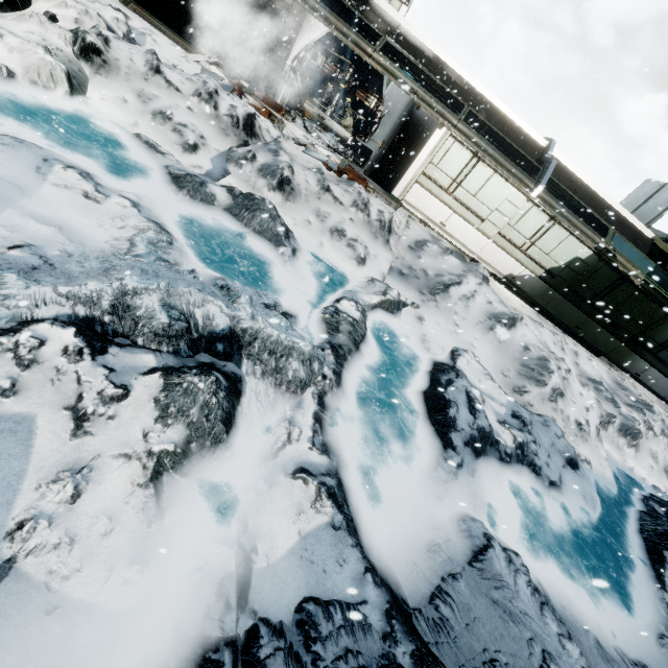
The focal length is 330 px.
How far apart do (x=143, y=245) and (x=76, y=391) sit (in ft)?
9.06

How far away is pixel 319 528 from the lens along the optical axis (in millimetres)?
3598

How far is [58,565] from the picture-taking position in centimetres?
246

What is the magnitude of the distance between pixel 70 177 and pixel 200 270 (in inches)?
91.5

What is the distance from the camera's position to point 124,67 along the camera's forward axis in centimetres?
787

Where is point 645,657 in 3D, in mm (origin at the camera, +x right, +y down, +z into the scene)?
(4824, 5002, 5172)

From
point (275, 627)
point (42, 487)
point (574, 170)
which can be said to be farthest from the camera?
point (574, 170)

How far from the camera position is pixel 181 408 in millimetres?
3363

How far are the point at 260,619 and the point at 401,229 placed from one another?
37.0 feet

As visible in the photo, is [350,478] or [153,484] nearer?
[153,484]

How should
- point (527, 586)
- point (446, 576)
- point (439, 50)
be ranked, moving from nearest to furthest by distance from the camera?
point (446, 576), point (527, 586), point (439, 50)

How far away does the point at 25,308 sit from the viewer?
10.7 feet

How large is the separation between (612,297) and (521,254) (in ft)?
13.0

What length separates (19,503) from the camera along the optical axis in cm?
248

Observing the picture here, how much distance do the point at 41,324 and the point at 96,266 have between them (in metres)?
1.41

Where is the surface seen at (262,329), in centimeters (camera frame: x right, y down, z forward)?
(-101, -7, 473)

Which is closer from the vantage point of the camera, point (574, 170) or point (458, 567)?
point (458, 567)

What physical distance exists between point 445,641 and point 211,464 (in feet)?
9.92

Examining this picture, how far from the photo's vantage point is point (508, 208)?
12047mm

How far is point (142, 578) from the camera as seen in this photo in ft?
9.16

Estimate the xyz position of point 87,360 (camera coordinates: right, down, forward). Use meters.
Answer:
(-2.35, 0.25, 3.18)

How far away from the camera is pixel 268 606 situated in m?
2.96

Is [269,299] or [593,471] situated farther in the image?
[593,471]
